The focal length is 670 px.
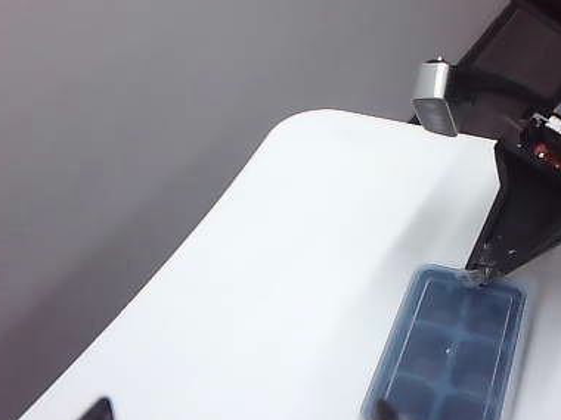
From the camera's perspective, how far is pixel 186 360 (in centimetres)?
42.5

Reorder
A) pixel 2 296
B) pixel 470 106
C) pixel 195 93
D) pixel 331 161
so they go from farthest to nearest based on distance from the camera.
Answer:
1. pixel 195 93
2. pixel 2 296
3. pixel 331 161
4. pixel 470 106

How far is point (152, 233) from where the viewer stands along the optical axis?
37.98 inches

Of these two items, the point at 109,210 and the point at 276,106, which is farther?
the point at 276,106

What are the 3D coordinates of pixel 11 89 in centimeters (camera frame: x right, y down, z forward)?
(-28.0, -12.7, 70.3)

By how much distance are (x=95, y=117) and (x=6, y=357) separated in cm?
30.0

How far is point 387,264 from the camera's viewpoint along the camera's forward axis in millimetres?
465

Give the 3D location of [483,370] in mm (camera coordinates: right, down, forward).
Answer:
(107, 85, 359)

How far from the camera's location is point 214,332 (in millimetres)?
439

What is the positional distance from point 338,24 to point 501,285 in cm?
89.7

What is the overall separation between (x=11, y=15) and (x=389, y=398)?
0.545 metres

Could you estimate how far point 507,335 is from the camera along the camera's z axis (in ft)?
1.221

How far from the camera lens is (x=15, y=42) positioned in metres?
0.688

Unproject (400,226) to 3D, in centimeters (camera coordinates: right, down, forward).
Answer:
(8.9, 1.2, 49.4)

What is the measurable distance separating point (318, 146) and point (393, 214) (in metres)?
0.116

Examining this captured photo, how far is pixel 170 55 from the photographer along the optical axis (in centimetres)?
88.3

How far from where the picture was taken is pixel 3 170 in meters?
0.728

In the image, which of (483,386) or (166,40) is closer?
(483,386)

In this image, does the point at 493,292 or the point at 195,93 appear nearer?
the point at 493,292

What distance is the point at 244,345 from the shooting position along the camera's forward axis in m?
0.428

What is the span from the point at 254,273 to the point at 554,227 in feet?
0.672

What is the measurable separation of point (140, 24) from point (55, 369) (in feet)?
1.486

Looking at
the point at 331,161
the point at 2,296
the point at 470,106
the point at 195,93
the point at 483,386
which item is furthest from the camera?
the point at 195,93
